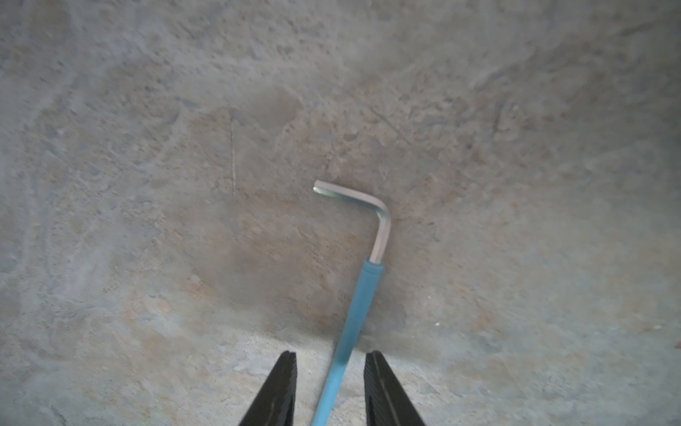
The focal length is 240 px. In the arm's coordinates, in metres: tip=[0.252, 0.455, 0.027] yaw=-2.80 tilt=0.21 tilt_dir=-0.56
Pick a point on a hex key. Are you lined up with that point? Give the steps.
Hex key: pixel (353, 313)
Where the gripper would land: (335, 347)
Error right in the picture ≈ 0.006 m
Error up in the picture ≈ 0.018 m
Picture right, in the arm's axes = (cos(yaw), sin(yaw)) = (cos(-2.80), sin(-2.80)) = (-0.942, -0.335)
Picture up, in the arm's axes = (-sin(yaw), cos(yaw)) = (0.335, -0.942)
Move = error right × picture right + error up × picture up = 0.006 × (-0.942, -0.335) + 0.018 × (0.335, -0.942) = (0.000, -0.019) m
Goal = tip + move = (0.252, 0.455) + (0.000, -0.019) = (0.252, 0.436) m
Length of the move = √(0.000² + (-0.019)²) = 0.019 m
Lined up (within 0.02 m)? 0.019 < 0.02, so yes
